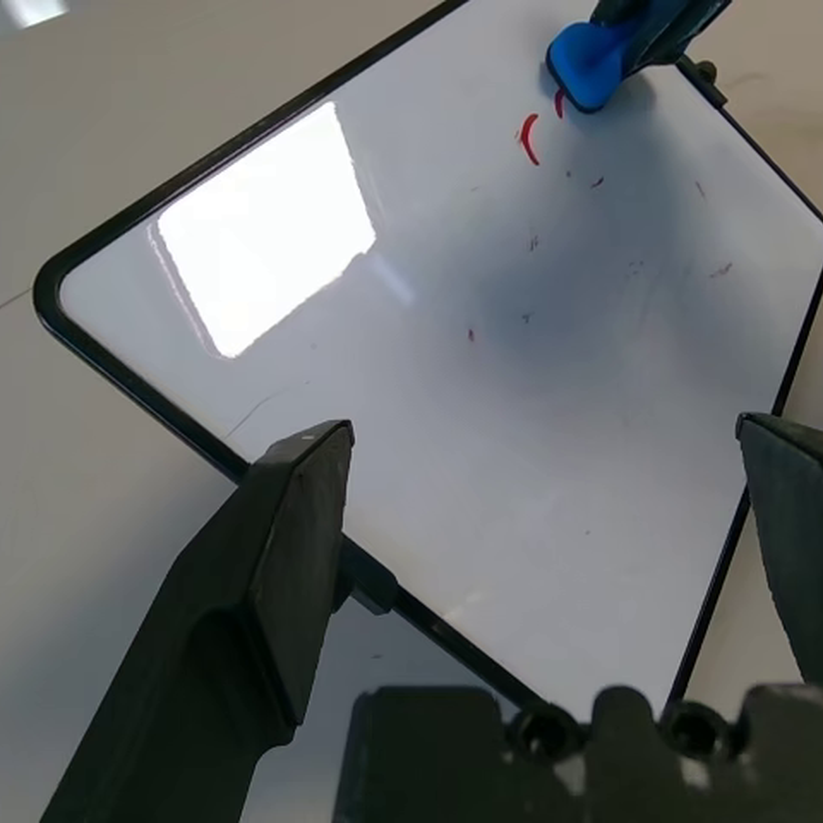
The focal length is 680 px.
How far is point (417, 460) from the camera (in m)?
0.183
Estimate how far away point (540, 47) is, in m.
0.272
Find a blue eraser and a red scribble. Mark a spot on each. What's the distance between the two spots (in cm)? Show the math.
Blue eraser: at (585, 59), depth ≈ 27.0 cm
Red scribble: at (527, 127), depth ≈ 25.2 cm
Difference across the image ≈ 4.3 cm
Depth difference = 27.0 - 25.2 = 1.8 cm
Total distance = √(difference across the image² + depth difference²) = √(4.3² + 1.8²) = 4.7 cm
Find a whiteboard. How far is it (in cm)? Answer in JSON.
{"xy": [542, 333], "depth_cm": 22.1}
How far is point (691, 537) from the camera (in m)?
0.218
